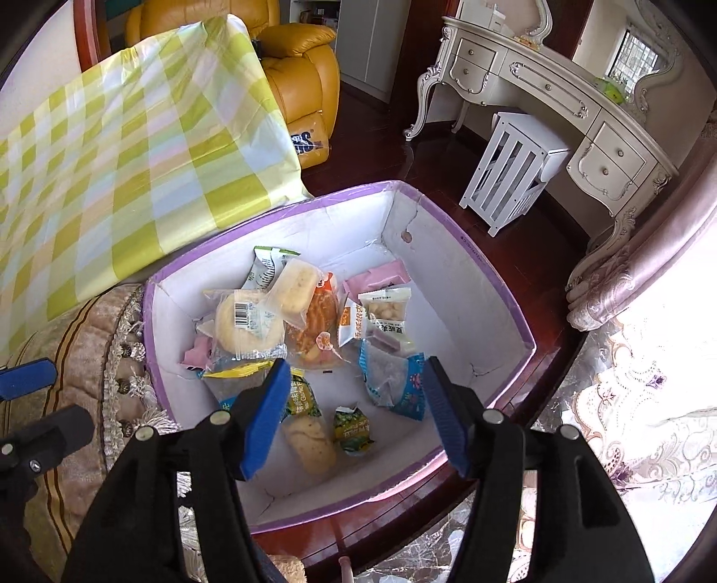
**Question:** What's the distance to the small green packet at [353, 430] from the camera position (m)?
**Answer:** About 0.248 m.

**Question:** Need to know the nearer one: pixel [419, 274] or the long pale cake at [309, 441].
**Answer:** The long pale cake at [309, 441].

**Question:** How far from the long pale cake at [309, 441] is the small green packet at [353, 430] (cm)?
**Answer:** About 4.7 cm.

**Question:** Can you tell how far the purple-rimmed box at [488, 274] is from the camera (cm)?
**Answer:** About 25.8 cm.

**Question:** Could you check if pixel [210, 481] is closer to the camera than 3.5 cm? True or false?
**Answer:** False.

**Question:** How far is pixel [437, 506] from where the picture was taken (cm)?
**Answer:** About 59.8 cm.

